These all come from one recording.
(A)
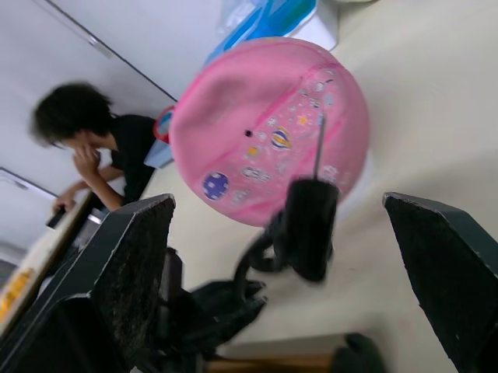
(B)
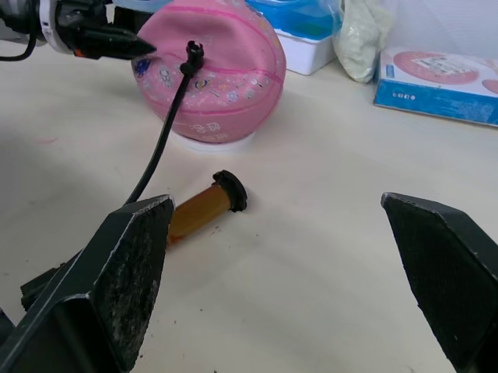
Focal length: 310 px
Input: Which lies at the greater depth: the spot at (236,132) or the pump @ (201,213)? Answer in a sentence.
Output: I think the spot at (236,132).
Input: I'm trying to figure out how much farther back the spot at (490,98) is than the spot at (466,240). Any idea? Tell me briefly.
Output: Around 37.1 centimetres deeper.
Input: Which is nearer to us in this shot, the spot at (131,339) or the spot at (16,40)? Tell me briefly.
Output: The spot at (131,339).
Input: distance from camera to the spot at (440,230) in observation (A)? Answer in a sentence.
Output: It's about 7.3 centimetres away.
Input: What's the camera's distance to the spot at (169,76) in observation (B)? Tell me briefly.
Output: About 32.2 centimetres from the camera.
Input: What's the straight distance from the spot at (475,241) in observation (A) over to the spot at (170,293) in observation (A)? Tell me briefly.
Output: Best guess: 19.4 centimetres.
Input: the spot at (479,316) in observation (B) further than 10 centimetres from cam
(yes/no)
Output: No
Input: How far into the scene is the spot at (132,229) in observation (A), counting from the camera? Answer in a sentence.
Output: It's 7.0 centimetres away.
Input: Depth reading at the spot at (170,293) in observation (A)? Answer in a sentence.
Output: Its depth is about 21.5 centimetres.
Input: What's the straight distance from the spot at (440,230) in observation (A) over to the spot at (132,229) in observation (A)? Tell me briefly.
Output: Approximately 7.4 centimetres.
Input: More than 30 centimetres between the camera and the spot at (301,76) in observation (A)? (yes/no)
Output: No
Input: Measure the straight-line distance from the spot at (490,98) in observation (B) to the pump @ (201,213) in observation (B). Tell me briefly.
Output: Best guess: 45.3 centimetres.
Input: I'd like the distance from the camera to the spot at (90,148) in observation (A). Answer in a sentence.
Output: The camera is 96.7 centimetres from the spot at (90,148) in observation (A).
